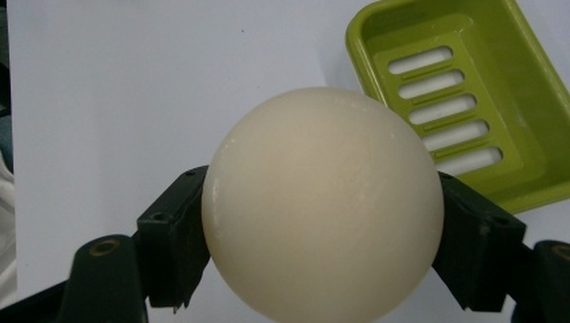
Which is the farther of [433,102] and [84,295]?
[433,102]

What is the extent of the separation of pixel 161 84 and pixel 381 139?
0.177 meters

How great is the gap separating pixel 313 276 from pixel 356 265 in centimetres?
1.1

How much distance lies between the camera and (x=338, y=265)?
0.071 metres

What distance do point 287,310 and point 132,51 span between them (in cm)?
21.4

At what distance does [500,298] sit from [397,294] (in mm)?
23

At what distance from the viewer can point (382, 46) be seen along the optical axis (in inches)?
7.20

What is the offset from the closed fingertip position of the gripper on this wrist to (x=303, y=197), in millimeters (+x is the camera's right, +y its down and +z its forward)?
(-4, 2, -40)

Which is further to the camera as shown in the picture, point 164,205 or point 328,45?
point 328,45

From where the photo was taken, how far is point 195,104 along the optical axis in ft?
0.651

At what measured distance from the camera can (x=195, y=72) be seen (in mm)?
204

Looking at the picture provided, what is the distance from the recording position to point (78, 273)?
0.187ft

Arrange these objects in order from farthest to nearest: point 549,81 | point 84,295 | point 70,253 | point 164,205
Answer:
point 70,253
point 549,81
point 164,205
point 84,295

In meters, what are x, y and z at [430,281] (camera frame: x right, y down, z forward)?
(0.082, 0.067, 0.162)

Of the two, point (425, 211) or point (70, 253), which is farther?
point (70, 253)

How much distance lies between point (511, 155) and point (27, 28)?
13.64 inches

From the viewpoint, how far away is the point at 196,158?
18.9cm

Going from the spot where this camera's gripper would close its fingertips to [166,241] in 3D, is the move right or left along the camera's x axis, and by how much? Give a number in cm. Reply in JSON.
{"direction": "left", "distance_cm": 3.5}

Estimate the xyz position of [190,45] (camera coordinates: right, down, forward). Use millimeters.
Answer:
(-68, -84, 210)

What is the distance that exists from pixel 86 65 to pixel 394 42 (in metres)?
0.216

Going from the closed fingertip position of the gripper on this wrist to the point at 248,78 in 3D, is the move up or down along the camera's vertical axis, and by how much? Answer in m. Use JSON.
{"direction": "up", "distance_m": 0.063}

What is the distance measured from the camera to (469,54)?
0.181m

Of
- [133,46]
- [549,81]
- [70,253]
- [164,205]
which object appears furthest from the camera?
[133,46]

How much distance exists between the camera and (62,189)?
0.625ft

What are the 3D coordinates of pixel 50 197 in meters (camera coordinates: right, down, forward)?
(-0.153, 0.024, 0.190)

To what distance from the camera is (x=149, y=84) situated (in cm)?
20.5

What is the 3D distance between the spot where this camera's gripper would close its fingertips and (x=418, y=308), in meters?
0.109
